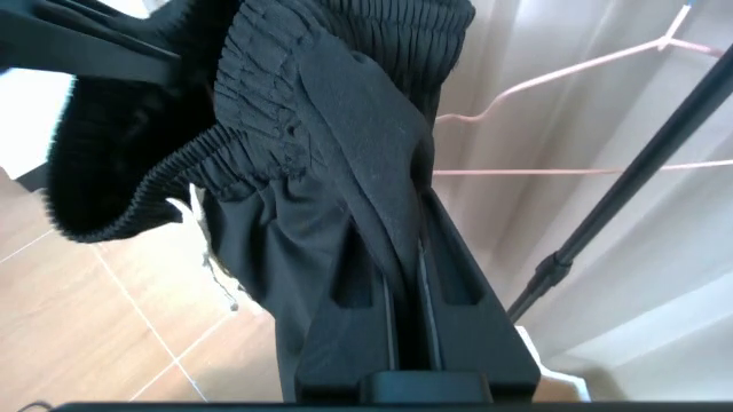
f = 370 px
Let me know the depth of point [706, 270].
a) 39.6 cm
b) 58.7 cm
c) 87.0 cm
b
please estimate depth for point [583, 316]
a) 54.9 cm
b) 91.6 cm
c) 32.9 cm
b
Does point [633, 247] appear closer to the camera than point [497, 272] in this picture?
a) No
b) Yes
b
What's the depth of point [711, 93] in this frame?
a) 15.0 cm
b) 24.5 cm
b
